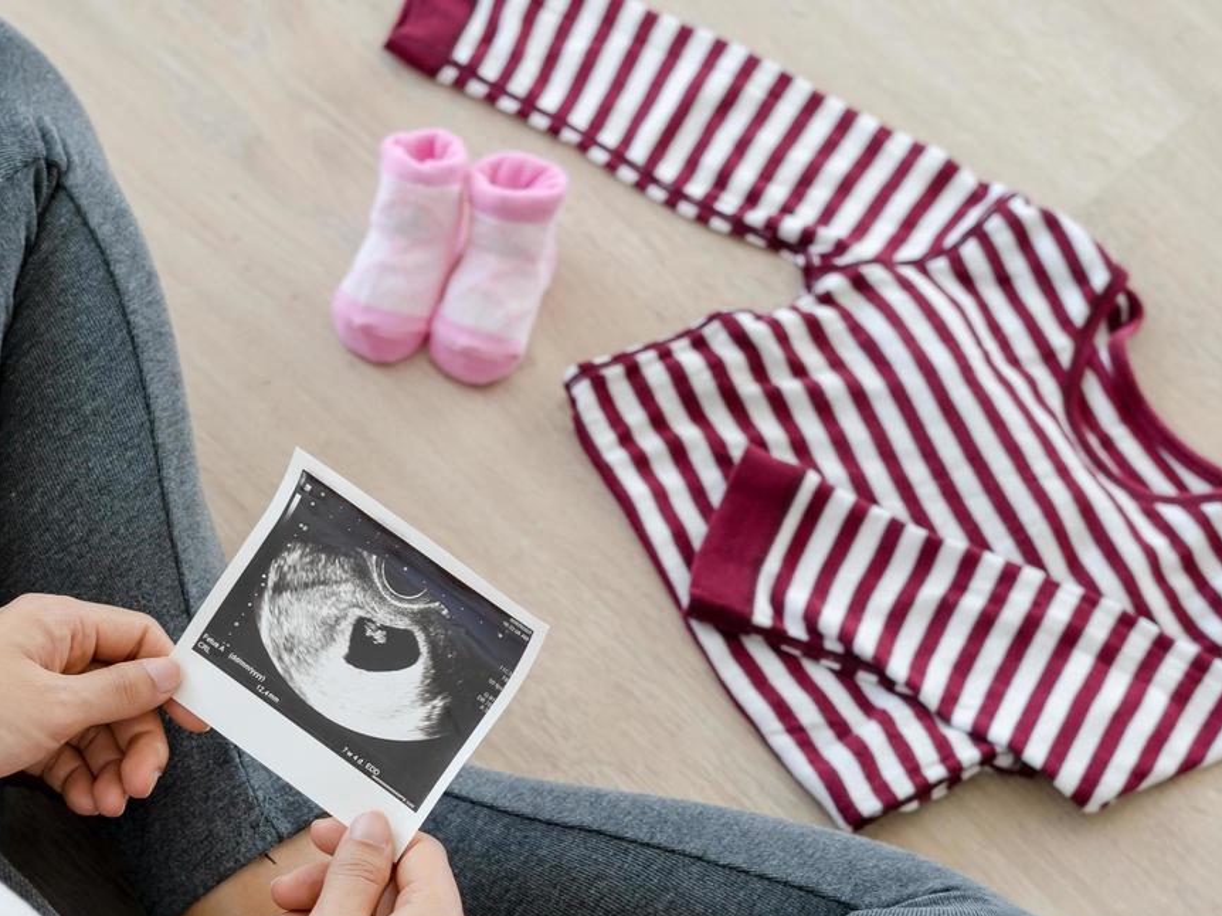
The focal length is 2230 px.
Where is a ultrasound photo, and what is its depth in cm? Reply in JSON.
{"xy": [365, 640], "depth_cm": 77.0}
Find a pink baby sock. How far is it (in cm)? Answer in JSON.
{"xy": [404, 247], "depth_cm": 99.4}
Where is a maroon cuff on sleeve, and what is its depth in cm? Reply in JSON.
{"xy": [739, 540], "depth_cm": 98.5}
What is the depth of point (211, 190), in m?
1.04
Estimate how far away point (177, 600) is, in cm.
77.3
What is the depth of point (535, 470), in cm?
101.4
